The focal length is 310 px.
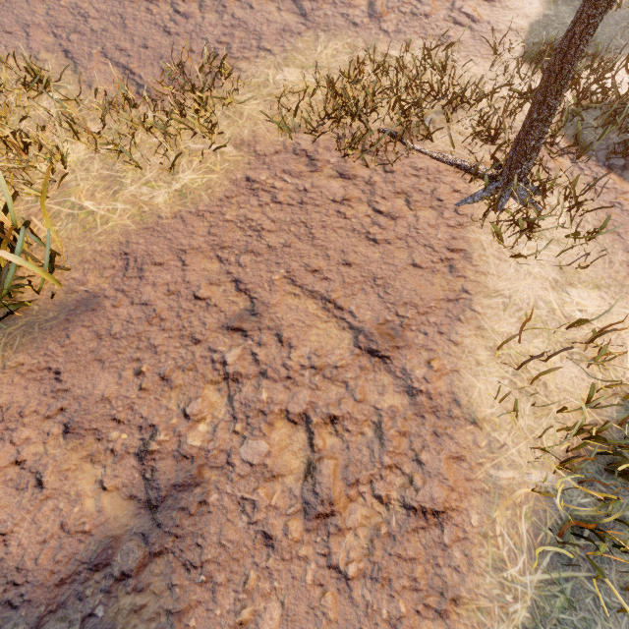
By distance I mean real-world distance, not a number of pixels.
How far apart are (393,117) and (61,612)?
5777mm

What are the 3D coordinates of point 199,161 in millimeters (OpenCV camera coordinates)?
(-1528, -2022, 4160)

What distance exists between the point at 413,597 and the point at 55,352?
135 inches

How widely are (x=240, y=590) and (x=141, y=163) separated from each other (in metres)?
4.68

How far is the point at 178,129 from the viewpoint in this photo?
4152 millimetres

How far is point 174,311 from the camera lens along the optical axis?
3.07 m

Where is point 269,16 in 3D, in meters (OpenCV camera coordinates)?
(-0.74, -4.96, 5.23)

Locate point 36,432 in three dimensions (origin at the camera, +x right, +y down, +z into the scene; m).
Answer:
(-2.22, 0.95, 2.51)

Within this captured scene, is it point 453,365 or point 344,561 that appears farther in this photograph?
point 453,365

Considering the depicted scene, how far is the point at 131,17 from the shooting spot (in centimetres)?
509

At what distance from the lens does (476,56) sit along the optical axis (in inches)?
193

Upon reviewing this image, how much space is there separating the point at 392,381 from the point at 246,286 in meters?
1.69

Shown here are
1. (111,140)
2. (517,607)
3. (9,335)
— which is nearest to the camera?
(517,607)

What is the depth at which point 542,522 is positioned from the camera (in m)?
2.18

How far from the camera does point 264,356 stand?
282cm

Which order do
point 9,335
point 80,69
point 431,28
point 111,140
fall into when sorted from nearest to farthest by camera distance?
point 9,335 → point 111,140 → point 80,69 → point 431,28

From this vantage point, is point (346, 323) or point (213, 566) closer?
point (213, 566)

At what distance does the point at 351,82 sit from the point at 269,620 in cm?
596

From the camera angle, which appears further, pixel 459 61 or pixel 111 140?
pixel 459 61

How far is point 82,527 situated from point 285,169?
13.3 feet

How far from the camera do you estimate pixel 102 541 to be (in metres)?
2.15

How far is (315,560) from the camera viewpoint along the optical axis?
2090 millimetres

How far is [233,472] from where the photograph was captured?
92.8 inches
